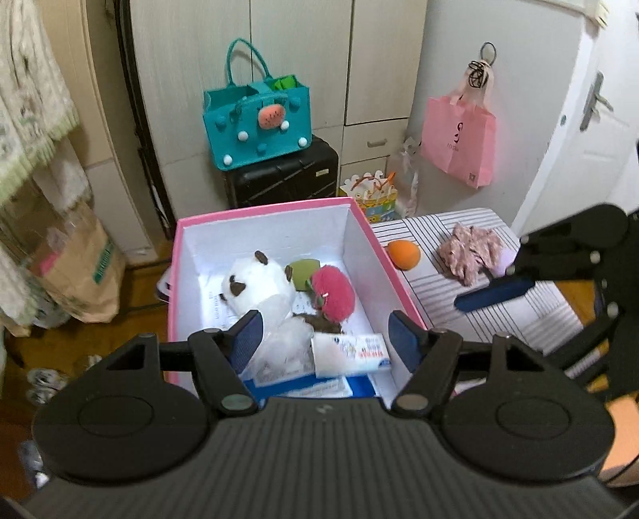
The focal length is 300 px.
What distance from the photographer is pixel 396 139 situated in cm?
128.3

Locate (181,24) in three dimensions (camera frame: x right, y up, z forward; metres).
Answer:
(-0.392, 0.622, 0.591)

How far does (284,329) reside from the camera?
27.8 centimetres

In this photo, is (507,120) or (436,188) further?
(436,188)

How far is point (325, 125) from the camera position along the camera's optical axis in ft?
3.517

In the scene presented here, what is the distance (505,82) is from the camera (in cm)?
72.0

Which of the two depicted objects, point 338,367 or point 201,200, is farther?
point 201,200

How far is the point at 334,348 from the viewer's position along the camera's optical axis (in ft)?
0.940

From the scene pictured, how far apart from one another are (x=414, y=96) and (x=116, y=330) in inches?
63.22

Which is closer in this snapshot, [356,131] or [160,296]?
[160,296]

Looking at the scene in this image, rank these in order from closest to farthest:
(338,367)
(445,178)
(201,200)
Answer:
1. (338,367)
2. (201,200)
3. (445,178)

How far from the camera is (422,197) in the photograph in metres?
1.331

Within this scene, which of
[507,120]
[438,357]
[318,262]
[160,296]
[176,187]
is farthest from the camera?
[176,187]

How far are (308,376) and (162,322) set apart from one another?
3.153 ft

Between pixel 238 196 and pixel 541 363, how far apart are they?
0.853 meters

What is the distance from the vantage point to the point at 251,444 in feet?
0.150

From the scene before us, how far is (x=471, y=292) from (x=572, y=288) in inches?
65.41

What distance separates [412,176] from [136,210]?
3.859 ft

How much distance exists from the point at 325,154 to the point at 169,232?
82.2 centimetres

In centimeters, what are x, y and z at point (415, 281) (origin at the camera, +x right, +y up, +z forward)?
(13.3, -4.9, 40.7)

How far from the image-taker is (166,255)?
123.4 centimetres

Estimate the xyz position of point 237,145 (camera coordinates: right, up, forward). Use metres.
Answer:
(-0.231, 0.278, 0.765)

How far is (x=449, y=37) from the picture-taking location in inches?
33.72
